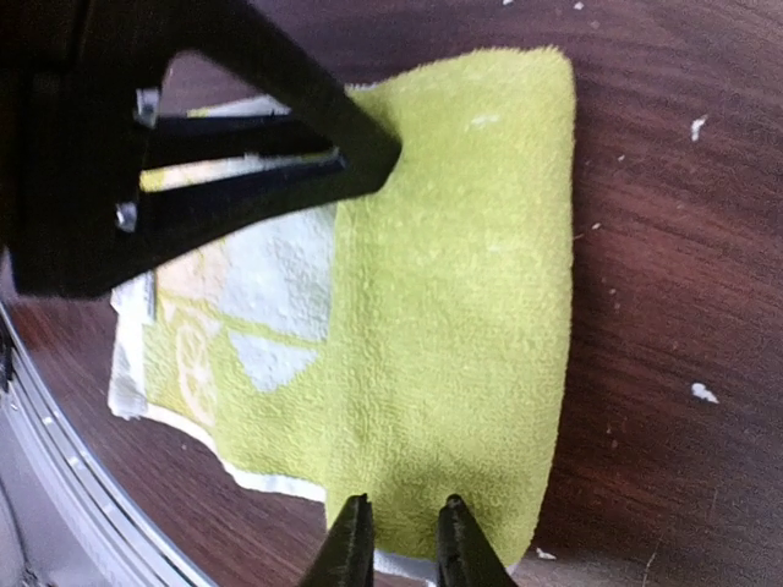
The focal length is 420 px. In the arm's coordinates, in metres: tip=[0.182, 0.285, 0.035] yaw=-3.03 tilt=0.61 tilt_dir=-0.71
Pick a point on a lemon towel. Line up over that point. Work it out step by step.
Lemon towel: at (368, 345)
Spot straight below the gripper: (404, 513)
Error right in the image ≈ -0.010 m
Error up in the image ≈ 0.041 m
Image right, in the arm's axes = (cos(yaw), sin(yaw)) = (cos(-3.03), sin(-3.03)) = (-0.994, -0.111)
Image up, in the arm's axes = (-sin(yaw), cos(yaw)) = (0.111, -0.994)
Move = error right * image right + error up * image up = -0.010 * (-0.994, -0.111) + 0.041 * (0.111, -0.994) = (0.014, -0.040) m
New position = tip + move = (0.182, 0.285) + (0.014, -0.040) = (0.196, 0.245) m
Distance to move = sqrt(0.014^2 + (-0.040)^2) = 0.042 m
Lined up to begin with (within 0.02 m)? 0.042 >= 0.02, so no
